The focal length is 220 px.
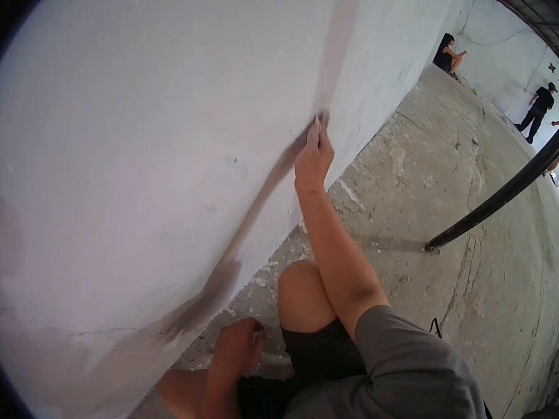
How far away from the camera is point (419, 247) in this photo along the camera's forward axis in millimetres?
876

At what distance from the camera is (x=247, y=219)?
1.389 ft

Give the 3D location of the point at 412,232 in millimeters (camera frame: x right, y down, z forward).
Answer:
(655, 115, 921)

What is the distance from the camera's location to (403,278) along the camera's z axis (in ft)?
2.634

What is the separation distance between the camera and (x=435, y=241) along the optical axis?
79.8cm

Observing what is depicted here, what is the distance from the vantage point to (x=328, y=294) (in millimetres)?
365

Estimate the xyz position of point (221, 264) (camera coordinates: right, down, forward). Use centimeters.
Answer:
(-12.5, 11.8, 44.5)

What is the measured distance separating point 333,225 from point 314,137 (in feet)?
0.525

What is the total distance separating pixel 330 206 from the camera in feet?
1.196

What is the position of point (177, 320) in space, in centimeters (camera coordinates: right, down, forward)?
(-23.3, 24.6, 40.1)

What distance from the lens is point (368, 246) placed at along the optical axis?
883mm

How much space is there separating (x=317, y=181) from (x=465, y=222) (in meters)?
0.740

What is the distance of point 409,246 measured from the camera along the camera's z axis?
88.8 cm

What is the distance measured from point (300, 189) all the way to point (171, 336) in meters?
0.466

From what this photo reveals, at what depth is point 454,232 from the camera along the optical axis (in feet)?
2.126
